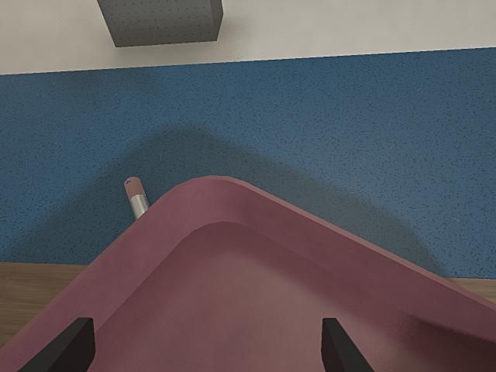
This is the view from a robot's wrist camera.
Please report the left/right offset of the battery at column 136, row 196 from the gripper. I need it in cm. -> 8.2 centimeters left, approximately.
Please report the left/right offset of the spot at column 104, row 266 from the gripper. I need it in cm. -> 7.8 centimeters left, approximately.
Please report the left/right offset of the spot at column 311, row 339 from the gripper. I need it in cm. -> 5.1 centimeters right, approximately.
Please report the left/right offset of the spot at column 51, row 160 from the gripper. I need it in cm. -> 18.5 centimeters left, approximately.
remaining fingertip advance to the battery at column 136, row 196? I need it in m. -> Approximately 0.218 meters.
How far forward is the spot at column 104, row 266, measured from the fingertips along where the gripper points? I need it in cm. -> About 13.1 centimeters, forward only.
